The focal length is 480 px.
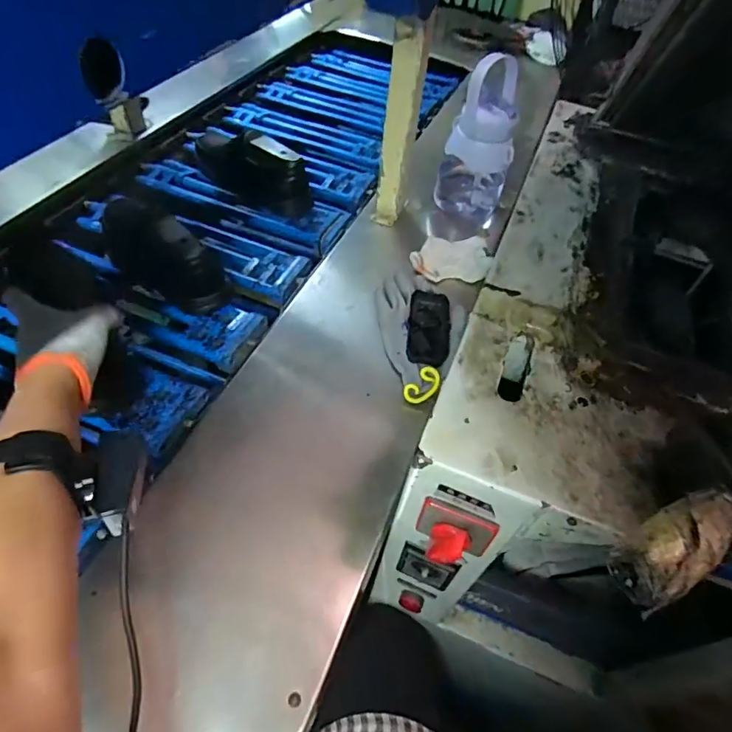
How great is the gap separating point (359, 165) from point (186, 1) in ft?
2.263

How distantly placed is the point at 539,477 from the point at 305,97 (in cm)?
110.7

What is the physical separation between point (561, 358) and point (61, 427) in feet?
1.350

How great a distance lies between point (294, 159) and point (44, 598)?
69.9 cm

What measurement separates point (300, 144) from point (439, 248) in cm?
44.3

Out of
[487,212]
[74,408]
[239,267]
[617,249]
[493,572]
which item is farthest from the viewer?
[487,212]

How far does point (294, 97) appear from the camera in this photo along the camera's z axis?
44.48 inches

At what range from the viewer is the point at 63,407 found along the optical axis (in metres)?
0.378

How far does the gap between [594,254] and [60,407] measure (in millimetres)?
538

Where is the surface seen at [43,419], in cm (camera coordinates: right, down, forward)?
(-24.3, 4.0, 36.1)

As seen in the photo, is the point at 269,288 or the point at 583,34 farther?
the point at 583,34

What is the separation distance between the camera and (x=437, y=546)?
38.3cm

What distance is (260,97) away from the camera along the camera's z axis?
43.80 inches

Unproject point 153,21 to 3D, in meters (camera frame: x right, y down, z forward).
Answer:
(-0.120, -0.194, 0.269)

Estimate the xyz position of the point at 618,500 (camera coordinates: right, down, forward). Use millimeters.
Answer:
(178, 95, 336)

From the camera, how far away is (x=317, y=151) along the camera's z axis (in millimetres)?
977

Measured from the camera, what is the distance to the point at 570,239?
0.537 m

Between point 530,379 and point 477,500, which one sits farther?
point 530,379

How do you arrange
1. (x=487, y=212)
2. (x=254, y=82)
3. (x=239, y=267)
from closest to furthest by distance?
1. (x=239, y=267)
2. (x=487, y=212)
3. (x=254, y=82)

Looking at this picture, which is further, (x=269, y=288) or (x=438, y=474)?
(x=269, y=288)

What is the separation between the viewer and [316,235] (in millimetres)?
792

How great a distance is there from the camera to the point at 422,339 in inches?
23.38

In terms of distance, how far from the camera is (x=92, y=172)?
32.94 inches
